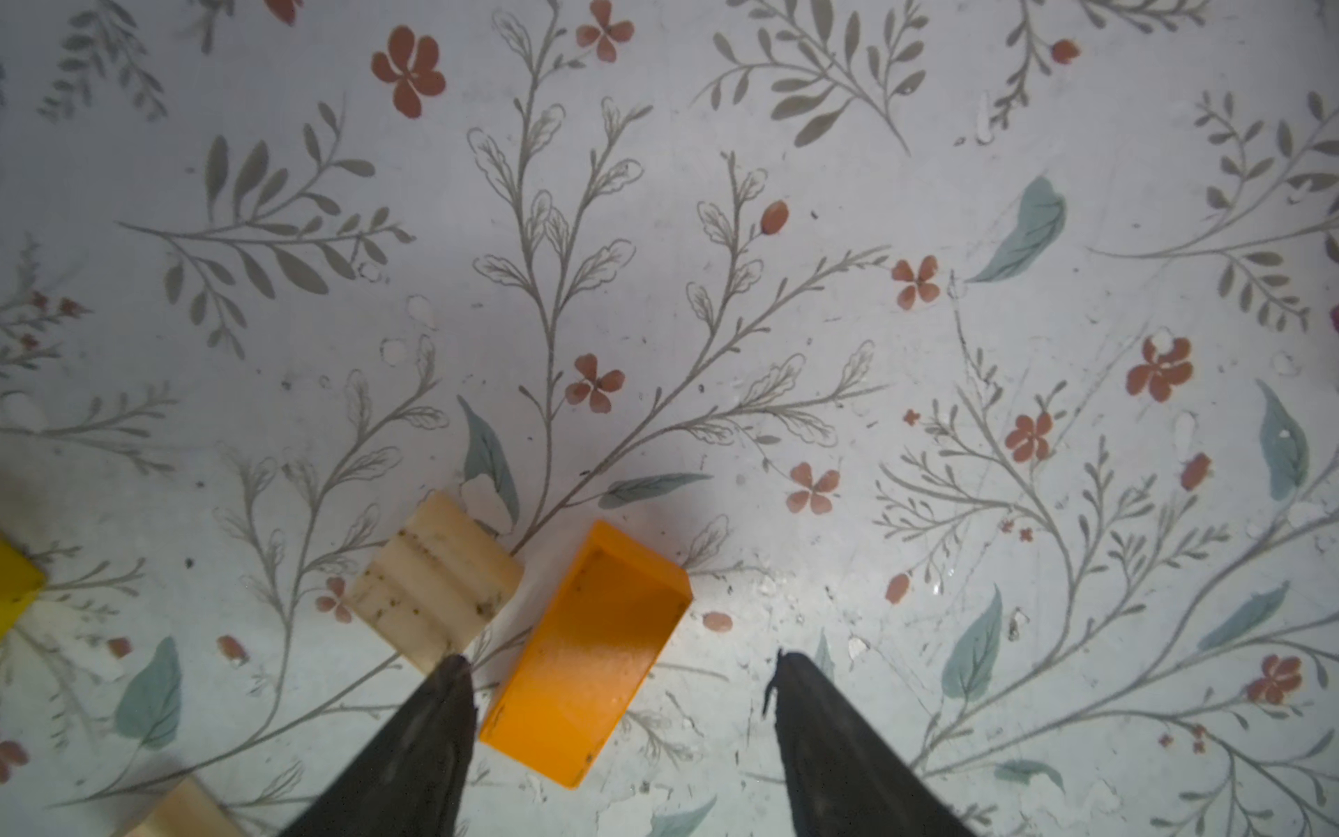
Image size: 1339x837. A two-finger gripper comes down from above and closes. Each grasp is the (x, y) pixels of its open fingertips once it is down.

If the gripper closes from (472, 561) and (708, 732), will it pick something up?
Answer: No

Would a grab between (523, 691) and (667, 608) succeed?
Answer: No

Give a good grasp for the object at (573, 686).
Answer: [[470, 721], [723, 575]]

